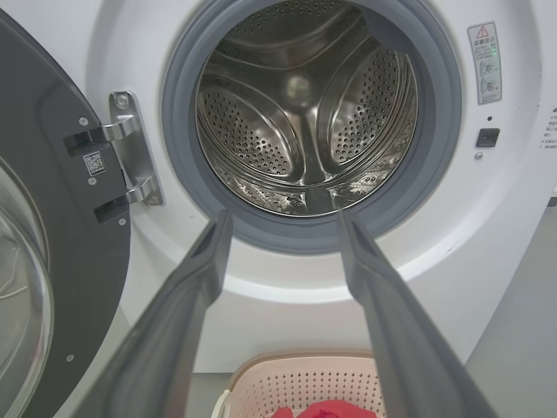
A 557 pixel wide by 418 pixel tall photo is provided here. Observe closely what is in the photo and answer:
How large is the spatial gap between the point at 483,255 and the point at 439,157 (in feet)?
0.55

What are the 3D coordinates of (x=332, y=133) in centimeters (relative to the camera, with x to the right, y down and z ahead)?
(13.8, -19.3, 72.5)

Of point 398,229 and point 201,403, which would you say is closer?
point 398,229

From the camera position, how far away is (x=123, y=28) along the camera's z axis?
280 mm

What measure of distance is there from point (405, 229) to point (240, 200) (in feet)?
0.83

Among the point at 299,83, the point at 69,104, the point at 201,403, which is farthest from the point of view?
the point at 299,83

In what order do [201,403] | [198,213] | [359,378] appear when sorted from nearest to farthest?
1. [198,213]
2. [359,378]
3. [201,403]

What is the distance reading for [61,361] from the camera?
0.30 m

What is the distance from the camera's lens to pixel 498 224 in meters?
0.36

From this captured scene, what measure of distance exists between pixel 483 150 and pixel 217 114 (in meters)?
0.58

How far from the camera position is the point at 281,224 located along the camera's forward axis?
0.45 m

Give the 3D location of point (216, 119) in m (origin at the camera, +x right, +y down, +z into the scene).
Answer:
(-0.159, -0.226, 0.722)

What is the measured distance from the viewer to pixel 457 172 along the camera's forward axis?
0.35 meters

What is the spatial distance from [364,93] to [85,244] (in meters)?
0.64

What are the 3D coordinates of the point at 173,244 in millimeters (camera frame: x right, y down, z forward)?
(-153, 51, 421)

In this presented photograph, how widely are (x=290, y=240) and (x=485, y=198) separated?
10.45 inches

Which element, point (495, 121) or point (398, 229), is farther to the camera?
point (398, 229)

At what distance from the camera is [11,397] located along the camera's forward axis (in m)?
0.23

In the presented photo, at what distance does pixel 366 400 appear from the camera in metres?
0.50

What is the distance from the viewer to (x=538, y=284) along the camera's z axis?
717 millimetres

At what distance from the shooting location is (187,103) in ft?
1.04

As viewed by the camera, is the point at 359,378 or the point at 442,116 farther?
the point at 359,378

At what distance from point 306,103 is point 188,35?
441 millimetres
